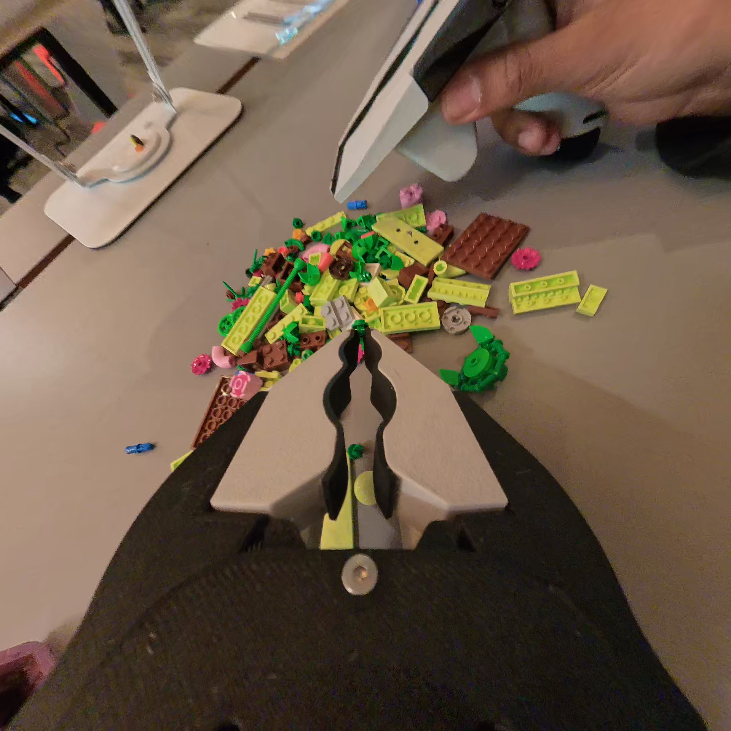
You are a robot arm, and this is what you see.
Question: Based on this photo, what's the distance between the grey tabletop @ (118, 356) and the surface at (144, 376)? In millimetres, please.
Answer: 37

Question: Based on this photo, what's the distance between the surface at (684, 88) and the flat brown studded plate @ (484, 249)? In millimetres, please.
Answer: 103

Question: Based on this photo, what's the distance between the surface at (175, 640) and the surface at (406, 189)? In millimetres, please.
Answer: 239

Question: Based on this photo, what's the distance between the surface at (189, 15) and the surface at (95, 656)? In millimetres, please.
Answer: 4352

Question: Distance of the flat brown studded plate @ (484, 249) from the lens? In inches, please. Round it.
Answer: 7

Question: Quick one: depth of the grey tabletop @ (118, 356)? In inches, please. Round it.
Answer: 9

